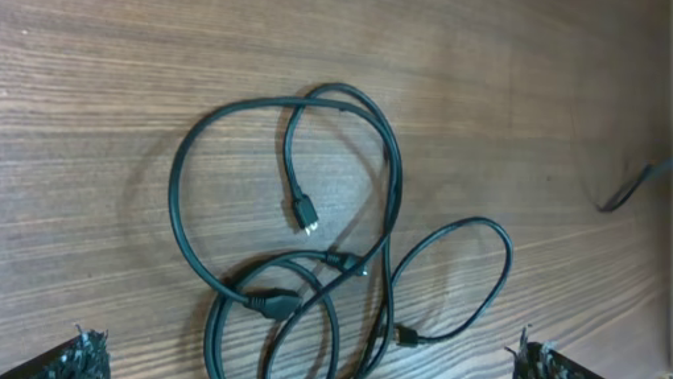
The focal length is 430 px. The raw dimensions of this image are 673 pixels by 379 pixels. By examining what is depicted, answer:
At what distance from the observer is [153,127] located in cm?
24.7

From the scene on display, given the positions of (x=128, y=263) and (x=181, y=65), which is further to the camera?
(x=181, y=65)

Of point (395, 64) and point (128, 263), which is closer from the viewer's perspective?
point (128, 263)

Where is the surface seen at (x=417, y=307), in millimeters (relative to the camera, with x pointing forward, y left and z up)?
(378, -71, -104)

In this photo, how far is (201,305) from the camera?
0.858 ft

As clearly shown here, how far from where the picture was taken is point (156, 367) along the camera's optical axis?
0.244m

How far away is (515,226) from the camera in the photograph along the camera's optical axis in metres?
0.469

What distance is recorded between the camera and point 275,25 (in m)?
0.297

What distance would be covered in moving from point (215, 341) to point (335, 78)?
0.670 ft

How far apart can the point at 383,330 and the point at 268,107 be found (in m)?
0.201

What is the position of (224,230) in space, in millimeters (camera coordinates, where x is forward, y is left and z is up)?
(272, 72, -26)

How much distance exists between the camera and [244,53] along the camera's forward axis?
0.929ft

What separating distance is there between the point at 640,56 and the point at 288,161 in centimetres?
64.3

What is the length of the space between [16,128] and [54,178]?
0.030 meters

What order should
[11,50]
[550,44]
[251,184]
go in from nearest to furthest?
1. [11,50]
2. [251,184]
3. [550,44]

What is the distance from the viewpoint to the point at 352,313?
1.096ft

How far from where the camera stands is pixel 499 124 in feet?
1.485

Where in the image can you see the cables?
(289, 267)
